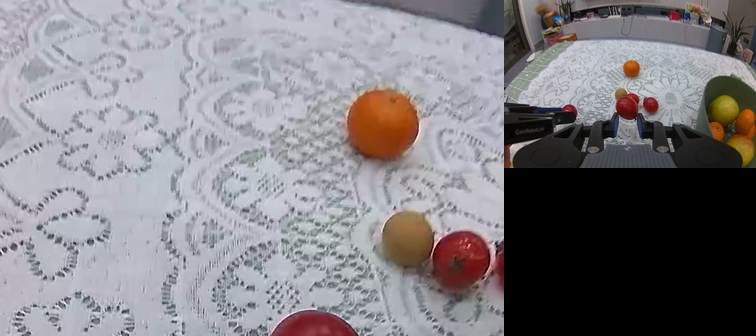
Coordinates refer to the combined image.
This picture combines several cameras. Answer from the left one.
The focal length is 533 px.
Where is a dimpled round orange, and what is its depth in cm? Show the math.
Location: (383, 124)
Endpoints: (346, 124), (419, 124)
Span in pixels = 419 - 346 = 73 px
Actual span ≈ 4.5 cm
Distance from the camera = focal length * actual span / span in pixels = 533 * 4.5 / 73 = 32.9 cm
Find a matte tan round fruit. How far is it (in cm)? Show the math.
Location: (408, 238)
Endpoints: (404, 268), (410, 211)
Span in pixels = sqrt((410 - 404)^2 + (268 - 211)^2) = 57 px
Actual span ≈ 2.9 cm
Distance from the camera = focal length * actual span / span in pixels = 533 * 2.9 / 57 = 27.1 cm
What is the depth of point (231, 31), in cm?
40.2
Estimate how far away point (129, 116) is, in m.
0.299
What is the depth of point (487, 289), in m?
0.274
